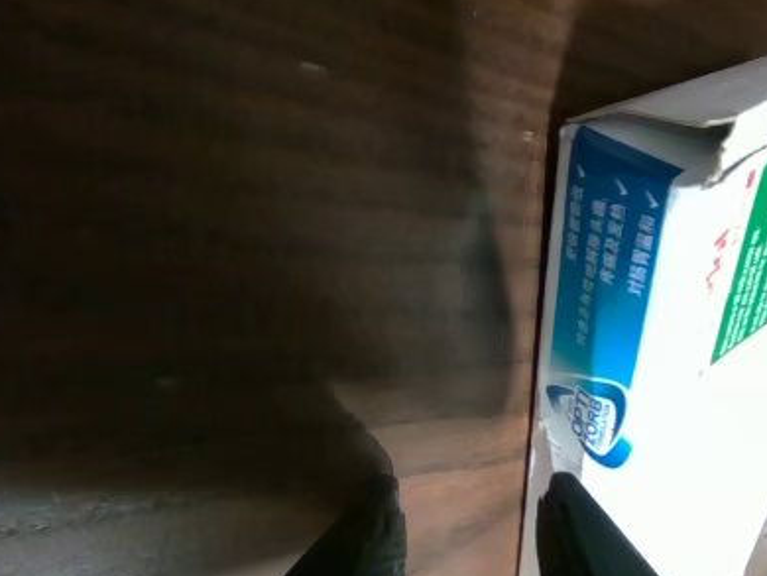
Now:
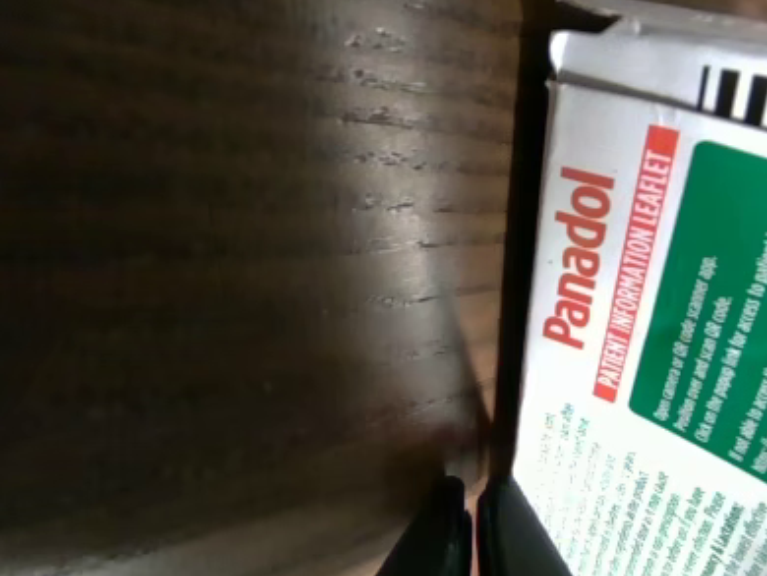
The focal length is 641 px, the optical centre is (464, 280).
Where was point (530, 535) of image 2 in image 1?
on the gripper
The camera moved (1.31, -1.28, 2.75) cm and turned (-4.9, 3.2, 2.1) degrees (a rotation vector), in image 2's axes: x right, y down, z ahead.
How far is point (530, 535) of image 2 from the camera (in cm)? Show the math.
Same point in image 1: it moves with the camera, so can't triangulate
Depth by eye: about 7.2 cm
